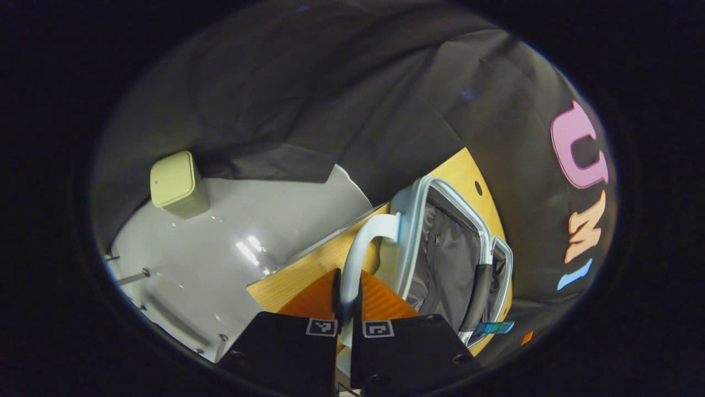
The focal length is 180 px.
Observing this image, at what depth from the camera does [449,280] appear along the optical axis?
0.19 m

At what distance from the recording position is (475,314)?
17.6 centimetres

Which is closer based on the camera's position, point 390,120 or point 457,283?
point 457,283

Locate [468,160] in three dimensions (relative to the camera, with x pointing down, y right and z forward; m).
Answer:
(-0.171, 0.420, 0.521)

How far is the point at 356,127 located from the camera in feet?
2.29

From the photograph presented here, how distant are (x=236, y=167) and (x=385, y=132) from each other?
703 mm

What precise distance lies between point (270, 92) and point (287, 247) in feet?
2.41

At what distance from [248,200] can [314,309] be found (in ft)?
2.75

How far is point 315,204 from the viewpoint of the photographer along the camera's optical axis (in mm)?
933

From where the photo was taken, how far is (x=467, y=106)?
17.99 inches

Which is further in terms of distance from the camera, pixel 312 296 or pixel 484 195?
pixel 484 195

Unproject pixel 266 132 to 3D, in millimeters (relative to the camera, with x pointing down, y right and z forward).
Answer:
(-275, -297, 517)

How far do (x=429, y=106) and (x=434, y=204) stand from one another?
0.59 meters

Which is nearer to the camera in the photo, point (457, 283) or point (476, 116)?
point (457, 283)

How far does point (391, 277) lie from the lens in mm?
138

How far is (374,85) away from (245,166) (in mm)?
653

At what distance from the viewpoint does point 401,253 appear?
141mm

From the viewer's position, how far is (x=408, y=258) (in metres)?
0.13

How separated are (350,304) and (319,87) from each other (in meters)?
0.60

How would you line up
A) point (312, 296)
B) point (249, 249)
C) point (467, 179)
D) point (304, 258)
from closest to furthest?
1. point (312, 296)
2. point (304, 258)
3. point (467, 179)
4. point (249, 249)

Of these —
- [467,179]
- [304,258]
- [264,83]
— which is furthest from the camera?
[467,179]

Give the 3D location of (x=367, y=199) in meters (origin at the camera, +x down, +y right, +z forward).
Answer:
(-0.014, 0.094, 1.111)

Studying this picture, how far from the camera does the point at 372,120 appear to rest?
0.71m
